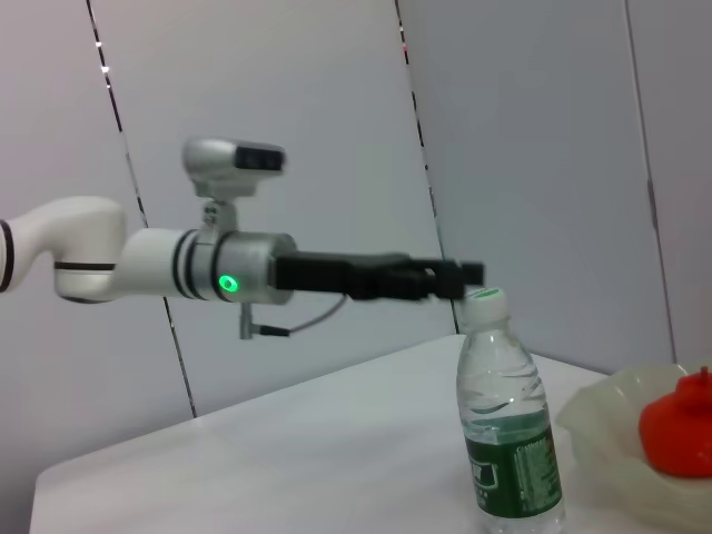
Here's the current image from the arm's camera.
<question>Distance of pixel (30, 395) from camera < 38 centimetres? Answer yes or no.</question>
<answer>no</answer>
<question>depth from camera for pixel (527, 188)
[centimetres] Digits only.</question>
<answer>79.9</answer>
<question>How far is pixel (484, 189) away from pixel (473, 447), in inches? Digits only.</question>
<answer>19.0</answer>
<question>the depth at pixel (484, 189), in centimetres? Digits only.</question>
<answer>88.1</answer>
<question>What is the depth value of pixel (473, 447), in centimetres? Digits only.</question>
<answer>46.3</answer>
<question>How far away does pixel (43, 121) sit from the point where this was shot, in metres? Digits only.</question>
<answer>0.823</answer>
